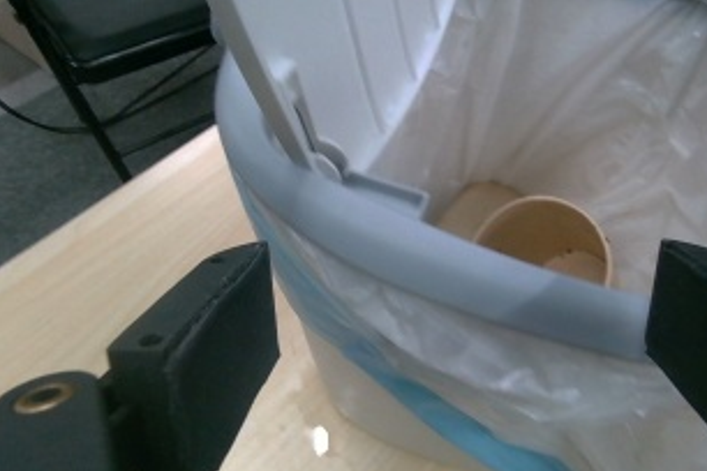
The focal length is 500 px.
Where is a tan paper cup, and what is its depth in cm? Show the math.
Pixel: (541, 232)
Edge pixels: (494, 214), (608, 252)
Apparent span = sqrt((608 - 494)^2 + (252 - 214)^2) = 120 px
Physical span: about 6.8 cm
Distance from the camera = focal length * physical span / apparent span = 500 * 6.8 / 120 = 28.3 cm
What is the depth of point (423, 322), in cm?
12.1
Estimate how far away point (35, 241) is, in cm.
109.8
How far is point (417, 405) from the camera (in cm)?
17.5
